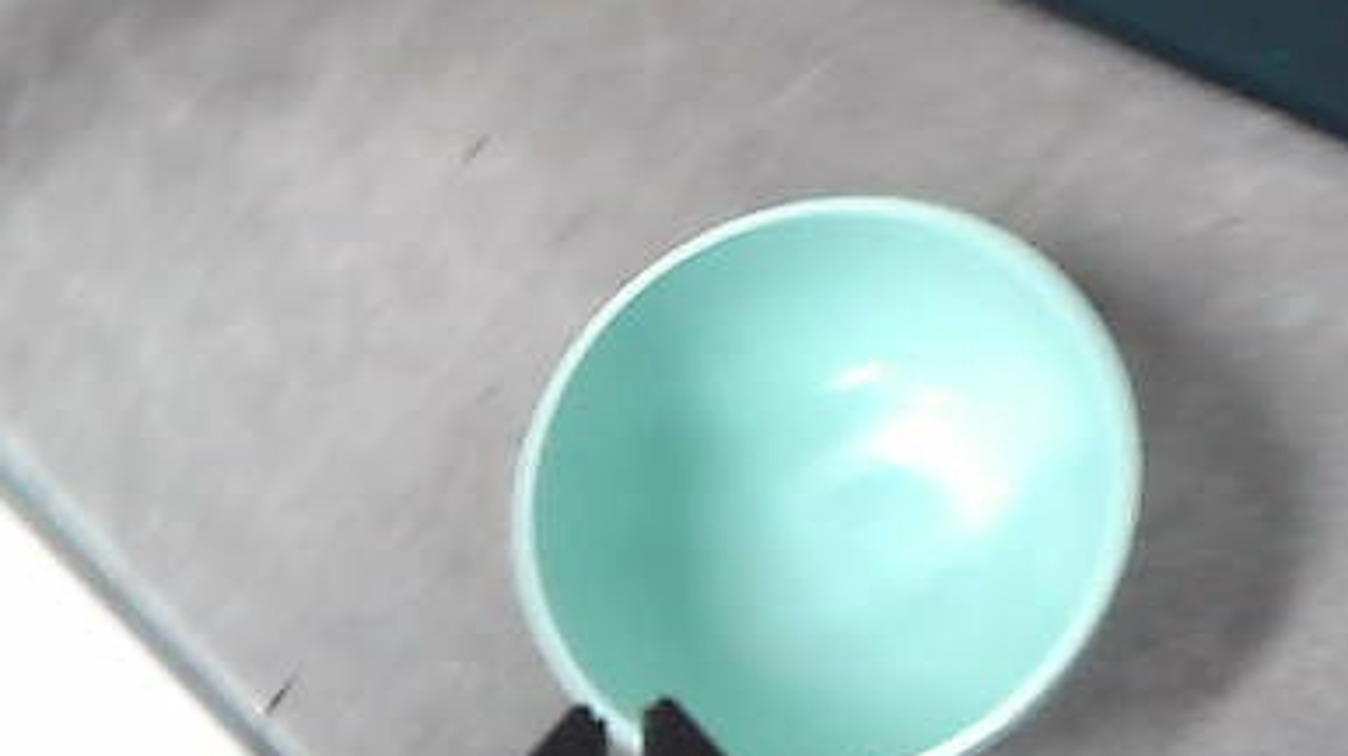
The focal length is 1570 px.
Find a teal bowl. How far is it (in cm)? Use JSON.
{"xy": [835, 453], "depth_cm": 35.2}
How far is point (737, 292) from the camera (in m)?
0.336
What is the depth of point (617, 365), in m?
0.334
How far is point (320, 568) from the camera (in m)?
0.405
